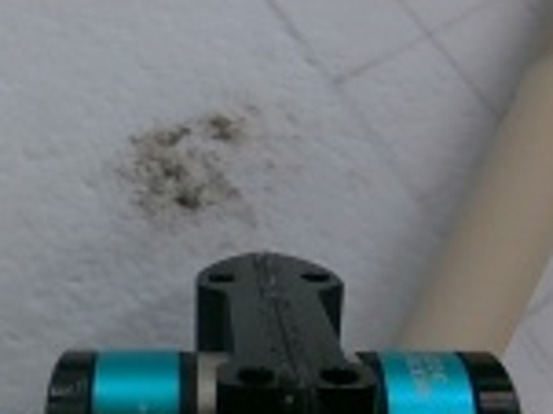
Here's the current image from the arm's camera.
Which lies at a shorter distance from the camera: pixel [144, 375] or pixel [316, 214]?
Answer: pixel [144, 375]
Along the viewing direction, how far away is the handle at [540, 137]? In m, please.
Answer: 0.13
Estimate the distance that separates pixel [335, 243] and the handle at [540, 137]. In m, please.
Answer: 0.04
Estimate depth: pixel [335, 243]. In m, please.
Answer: 0.12
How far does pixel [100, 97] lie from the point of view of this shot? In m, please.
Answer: 0.13
